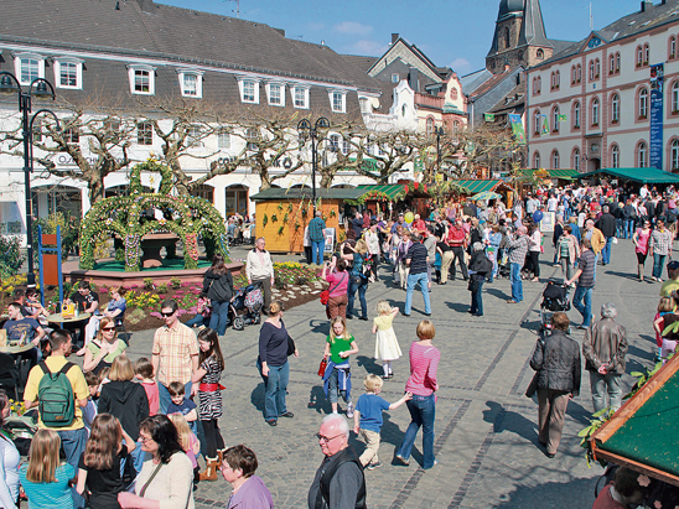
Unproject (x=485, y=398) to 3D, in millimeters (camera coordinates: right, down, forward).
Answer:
(1970, 1948, 8434)

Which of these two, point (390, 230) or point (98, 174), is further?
point (98, 174)

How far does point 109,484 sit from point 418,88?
62.5 m

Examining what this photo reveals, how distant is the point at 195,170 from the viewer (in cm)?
3621

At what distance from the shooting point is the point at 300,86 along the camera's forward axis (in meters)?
40.6

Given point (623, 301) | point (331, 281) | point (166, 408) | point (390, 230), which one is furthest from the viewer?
point (390, 230)

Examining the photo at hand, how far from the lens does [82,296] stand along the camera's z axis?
11.6 metres

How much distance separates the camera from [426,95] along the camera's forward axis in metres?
59.9

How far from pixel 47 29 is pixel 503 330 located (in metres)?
30.4

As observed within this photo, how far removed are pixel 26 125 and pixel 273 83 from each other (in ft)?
93.7

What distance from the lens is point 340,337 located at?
310 inches

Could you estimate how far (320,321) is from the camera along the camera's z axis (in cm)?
1328

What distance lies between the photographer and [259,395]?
8721 millimetres

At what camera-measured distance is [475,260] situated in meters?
13.0

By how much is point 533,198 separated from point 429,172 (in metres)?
8.51

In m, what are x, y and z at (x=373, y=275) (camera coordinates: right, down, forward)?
(0.96, 0.60, 17.57)

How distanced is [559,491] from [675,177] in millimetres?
37264

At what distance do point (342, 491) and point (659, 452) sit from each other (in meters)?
1.82

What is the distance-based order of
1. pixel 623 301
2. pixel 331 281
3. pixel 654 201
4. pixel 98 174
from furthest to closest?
pixel 654 201 → pixel 98 174 → pixel 623 301 → pixel 331 281

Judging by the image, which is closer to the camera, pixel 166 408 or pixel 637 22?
pixel 166 408

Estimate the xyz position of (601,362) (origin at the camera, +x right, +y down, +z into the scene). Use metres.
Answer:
(3.07, 1.26, 7.34)

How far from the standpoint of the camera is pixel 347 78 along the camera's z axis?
46.8 metres

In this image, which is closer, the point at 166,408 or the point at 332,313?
the point at 166,408
